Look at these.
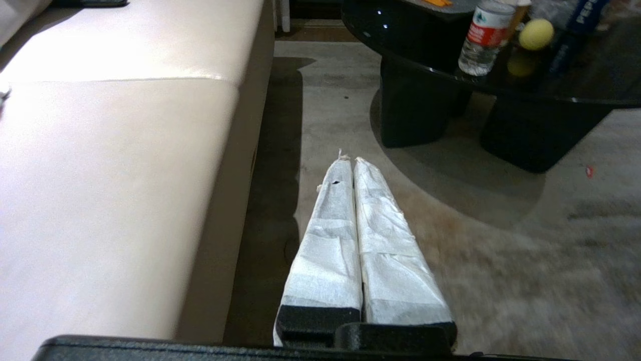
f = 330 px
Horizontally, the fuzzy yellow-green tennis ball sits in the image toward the right.
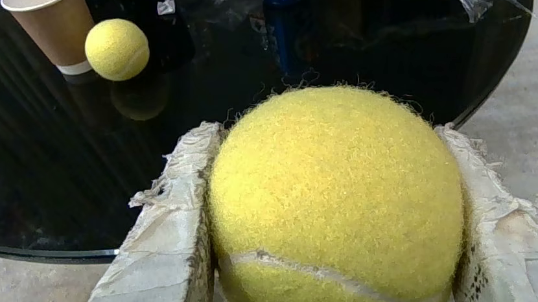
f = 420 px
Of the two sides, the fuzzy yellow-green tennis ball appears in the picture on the left.
